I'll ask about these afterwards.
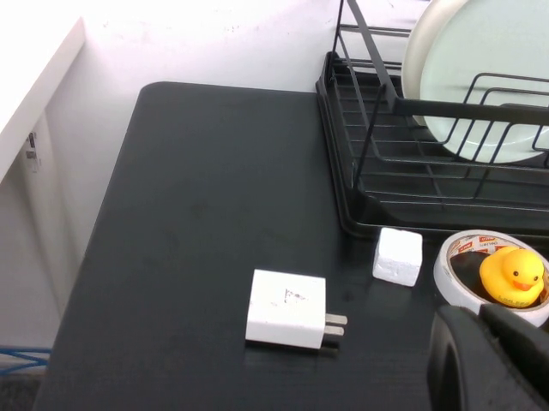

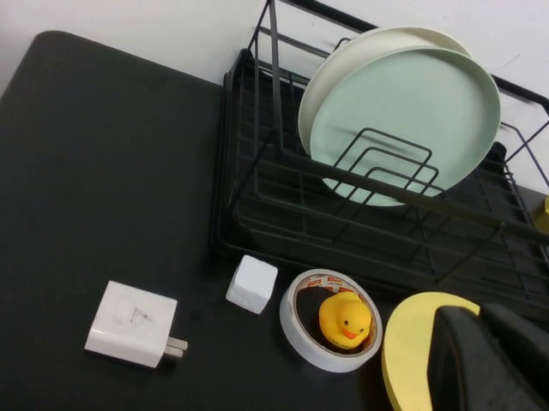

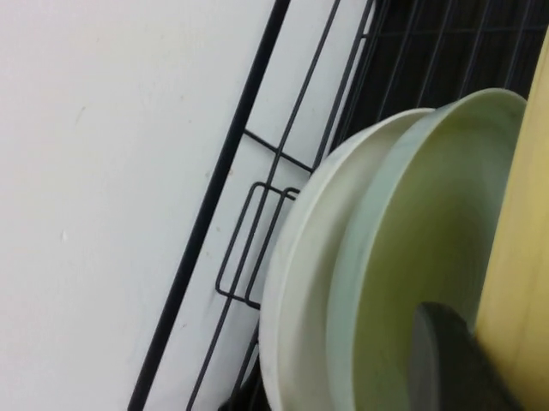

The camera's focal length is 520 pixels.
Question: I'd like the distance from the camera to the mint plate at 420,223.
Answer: 234 millimetres

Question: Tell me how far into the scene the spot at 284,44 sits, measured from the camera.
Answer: 415 millimetres

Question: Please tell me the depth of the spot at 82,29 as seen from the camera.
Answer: 300 millimetres

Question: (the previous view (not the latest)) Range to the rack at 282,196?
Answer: 544 millimetres

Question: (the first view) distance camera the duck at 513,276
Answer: 393 millimetres

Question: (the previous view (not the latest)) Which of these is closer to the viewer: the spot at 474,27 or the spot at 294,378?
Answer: The spot at 294,378

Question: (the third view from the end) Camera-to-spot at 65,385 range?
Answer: 322 millimetres

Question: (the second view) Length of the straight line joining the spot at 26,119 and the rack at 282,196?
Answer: 261 millimetres

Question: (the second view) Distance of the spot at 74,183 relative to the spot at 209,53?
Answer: 294 millimetres

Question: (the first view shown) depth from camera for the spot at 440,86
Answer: 509 millimetres

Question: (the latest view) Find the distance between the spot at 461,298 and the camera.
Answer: 260 millimetres

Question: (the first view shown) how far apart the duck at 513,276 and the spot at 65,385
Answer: 322 millimetres

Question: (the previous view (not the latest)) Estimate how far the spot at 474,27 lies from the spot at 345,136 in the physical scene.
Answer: 259 millimetres

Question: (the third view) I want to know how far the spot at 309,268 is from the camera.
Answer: 218 millimetres

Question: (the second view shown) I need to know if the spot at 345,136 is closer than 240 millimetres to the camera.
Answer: No

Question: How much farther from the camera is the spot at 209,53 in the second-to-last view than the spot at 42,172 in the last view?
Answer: 379 millimetres

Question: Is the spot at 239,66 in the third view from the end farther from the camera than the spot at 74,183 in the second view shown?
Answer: Yes

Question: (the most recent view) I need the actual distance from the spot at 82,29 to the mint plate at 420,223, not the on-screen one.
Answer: 218 millimetres

